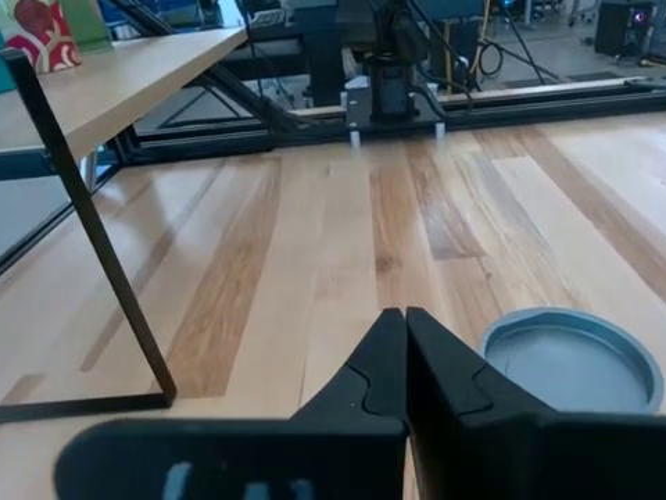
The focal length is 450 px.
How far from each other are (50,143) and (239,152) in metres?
0.453

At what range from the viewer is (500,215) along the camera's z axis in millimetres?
384

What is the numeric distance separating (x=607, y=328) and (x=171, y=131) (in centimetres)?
62.5

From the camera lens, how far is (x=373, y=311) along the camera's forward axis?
298 millimetres

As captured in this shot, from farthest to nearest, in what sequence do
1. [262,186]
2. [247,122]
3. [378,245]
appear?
[247,122]
[262,186]
[378,245]

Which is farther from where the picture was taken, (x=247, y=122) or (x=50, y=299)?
(x=247, y=122)

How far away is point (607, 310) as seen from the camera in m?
0.270

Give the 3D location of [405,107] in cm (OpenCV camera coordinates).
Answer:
(9.4, -18.3, 57.5)

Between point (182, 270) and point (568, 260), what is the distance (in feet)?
0.986

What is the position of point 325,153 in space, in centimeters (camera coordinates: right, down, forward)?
(-0.9, -12.3, 57.5)

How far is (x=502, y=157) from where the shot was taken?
49.4 cm

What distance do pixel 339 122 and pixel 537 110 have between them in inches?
10.33

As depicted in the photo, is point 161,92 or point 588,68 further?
point 588,68

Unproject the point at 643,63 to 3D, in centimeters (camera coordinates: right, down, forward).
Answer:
(279.2, -168.1, 389.6)

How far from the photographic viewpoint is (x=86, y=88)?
271 millimetres

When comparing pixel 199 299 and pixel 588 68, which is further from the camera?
pixel 588 68

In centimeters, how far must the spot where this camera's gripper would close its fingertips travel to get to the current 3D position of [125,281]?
15.2

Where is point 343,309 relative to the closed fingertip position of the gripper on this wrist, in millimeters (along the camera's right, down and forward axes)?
(-8, 20, 196)

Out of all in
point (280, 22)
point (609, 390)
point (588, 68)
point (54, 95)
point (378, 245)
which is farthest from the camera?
point (588, 68)

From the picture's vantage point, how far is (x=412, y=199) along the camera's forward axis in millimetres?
435

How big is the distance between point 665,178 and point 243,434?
1.625 ft

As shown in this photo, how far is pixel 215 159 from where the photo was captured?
612mm

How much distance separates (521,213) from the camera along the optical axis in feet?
1.260

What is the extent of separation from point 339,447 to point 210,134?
25.67 inches

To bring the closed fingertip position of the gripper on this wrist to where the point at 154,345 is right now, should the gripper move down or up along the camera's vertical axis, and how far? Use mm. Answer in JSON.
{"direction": "down", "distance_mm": 29}

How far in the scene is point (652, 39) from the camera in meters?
3.963

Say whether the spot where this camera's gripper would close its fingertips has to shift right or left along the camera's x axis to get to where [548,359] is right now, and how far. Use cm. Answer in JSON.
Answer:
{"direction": "right", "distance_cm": 7.3}
